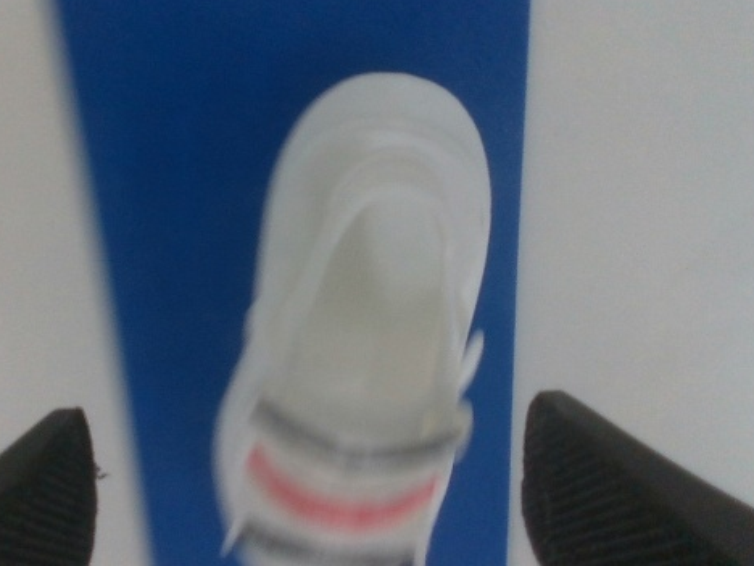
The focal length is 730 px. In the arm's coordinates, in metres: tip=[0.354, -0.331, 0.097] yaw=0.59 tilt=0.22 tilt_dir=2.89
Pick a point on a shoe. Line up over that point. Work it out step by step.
Shoe: at (343, 421)
Going straight down, the gripper lands at: (348, 335)
Gap right in the picture ≈ -0.002 m
Gap up in the picture ≈ -0.023 m
Picture right, in the arm's axes = (cos(yaw), sin(yaw)) = (cos(0.59), sin(0.59)) = (0.831, 0.556)
Picture up, in the arm's axes = (-sin(yaw), cos(yaw)) = (-0.556, 0.831)
Move = gap right × picture right + gap up × picture up = -0.002 × (0.831, 0.556) + (-0.023) × (-0.556, 0.831) = (0.011, -0.020) m
New position = tip + move = (0.354, -0.331) + (0.011, -0.020) = (0.365, -0.351) m
Distance to move = √(0.011² + (-0.020)²) = 0.023 m
Lined up before moving (within 0.02 m)? 0.023 ≥ 0.02, so no
